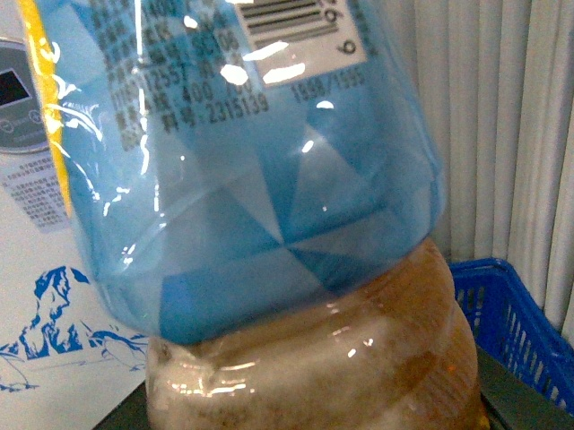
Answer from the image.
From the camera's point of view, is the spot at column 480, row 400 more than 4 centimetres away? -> Yes
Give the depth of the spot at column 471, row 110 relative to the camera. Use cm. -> ~50.8 centimetres
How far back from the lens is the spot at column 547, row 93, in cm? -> ~37.9 centimetres
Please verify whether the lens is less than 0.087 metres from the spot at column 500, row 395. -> Yes
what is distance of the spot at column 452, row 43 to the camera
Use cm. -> ~49.7 centimetres
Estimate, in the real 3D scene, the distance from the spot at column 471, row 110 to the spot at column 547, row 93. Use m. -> ~0.132 metres
